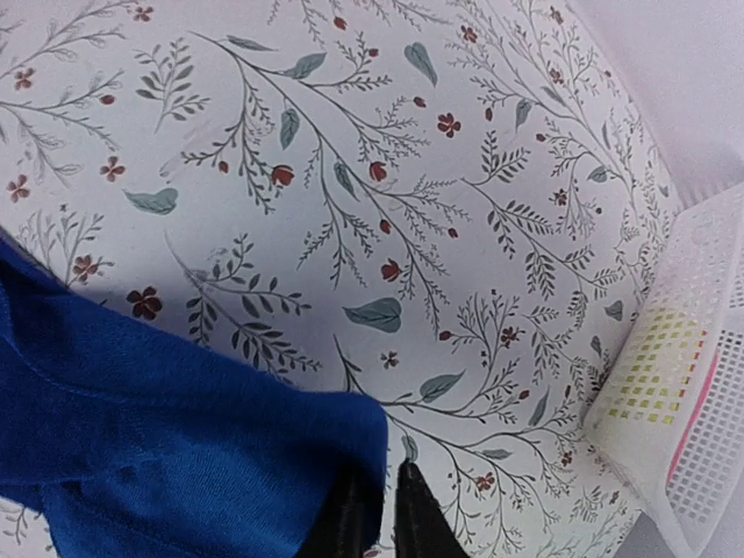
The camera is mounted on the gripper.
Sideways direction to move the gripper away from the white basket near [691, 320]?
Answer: Left
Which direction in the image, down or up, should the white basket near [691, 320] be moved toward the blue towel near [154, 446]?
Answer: Down
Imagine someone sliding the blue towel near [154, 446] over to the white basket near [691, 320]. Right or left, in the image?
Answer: Right
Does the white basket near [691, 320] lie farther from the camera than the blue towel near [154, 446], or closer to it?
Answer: Farther
